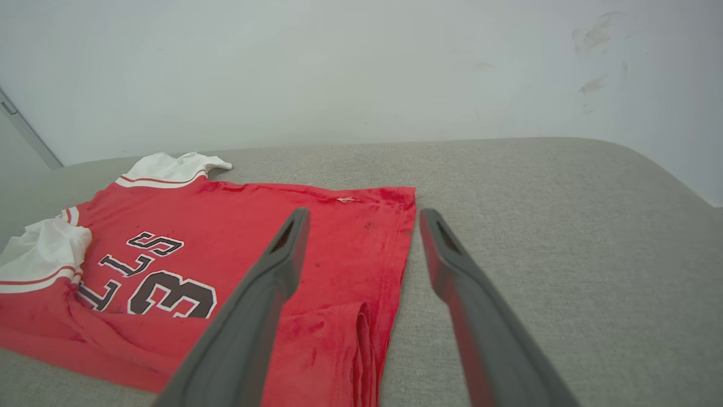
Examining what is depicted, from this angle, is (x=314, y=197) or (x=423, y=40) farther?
(x=423, y=40)

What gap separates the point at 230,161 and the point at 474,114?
1.579ft

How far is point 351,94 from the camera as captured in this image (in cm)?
57.8

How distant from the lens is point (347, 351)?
0.552ft

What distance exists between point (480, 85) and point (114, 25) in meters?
0.769

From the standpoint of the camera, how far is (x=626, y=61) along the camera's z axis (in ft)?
1.562

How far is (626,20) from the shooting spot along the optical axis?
1.442 ft

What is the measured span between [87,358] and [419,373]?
0.769 ft

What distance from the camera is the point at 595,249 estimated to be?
22.9 centimetres

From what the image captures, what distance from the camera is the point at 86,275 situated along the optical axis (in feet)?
0.850

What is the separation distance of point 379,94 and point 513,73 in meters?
0.259

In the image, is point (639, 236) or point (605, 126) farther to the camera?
point (605, 126)

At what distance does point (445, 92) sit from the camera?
556mm

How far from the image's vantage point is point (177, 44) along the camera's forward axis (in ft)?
1.842

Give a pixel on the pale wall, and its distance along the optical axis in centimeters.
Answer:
[338,68], 55.0 centimeters

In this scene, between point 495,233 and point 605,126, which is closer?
point 495,233

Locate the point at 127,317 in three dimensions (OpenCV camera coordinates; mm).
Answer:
(-183, 93, 208)

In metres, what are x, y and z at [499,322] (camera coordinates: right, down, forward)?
(0.032, 0.029, 0.063)
